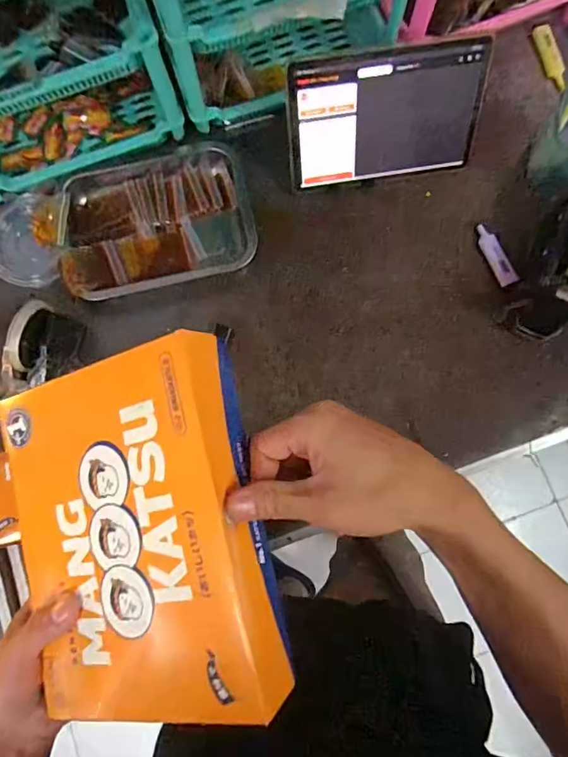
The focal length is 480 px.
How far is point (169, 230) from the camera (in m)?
0.649
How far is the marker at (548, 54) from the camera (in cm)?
71.1
